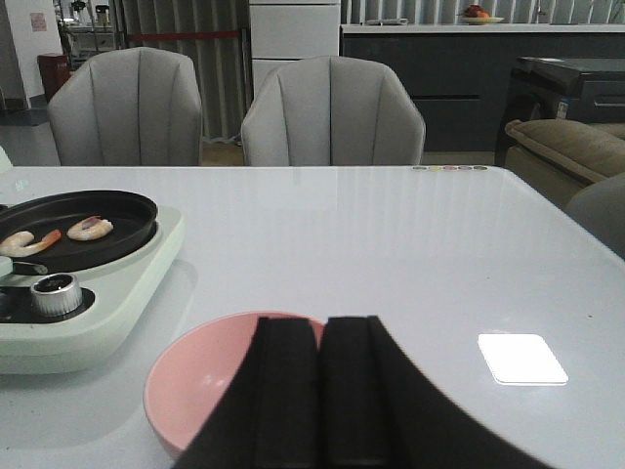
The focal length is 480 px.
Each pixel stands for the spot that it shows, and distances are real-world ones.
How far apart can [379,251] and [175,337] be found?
0.881 ft

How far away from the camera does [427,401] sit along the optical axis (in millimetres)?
79

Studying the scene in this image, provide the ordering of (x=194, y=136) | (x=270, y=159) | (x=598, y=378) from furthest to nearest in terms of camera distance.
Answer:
(x=194, y=136)
(x=270, y=159)
(x=598, y=378)

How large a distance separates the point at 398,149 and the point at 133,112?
921mm

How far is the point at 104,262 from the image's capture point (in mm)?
437

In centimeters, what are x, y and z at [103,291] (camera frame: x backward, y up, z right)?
(-39.7, -5.6, -16.9)

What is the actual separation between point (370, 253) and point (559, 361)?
0.782 ft

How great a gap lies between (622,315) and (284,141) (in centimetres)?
98.4

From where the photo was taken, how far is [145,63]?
159.1 centimetres

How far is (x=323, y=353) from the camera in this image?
0.098m

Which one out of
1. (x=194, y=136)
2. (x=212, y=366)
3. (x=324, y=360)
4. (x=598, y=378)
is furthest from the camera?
(x=194, y=136)

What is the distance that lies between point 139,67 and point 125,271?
53.47 inches

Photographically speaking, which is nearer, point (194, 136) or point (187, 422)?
point (187, 422)

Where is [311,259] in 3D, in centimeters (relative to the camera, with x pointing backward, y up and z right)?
(-57.5, -4.3, 0.2)

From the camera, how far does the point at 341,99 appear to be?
1346 mm

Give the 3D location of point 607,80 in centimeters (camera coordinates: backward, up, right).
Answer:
(-164.5, 48.4, 101.1)

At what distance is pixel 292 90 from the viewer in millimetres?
1328

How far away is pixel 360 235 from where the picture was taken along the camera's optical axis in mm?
635

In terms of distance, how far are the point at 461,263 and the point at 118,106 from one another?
4.573ft

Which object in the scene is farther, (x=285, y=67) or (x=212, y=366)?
(x=285, y=67)

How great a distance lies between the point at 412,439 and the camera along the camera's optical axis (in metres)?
0.069

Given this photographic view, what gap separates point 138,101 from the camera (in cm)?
162.3

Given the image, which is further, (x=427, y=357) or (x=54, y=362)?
(x=427, y=357)
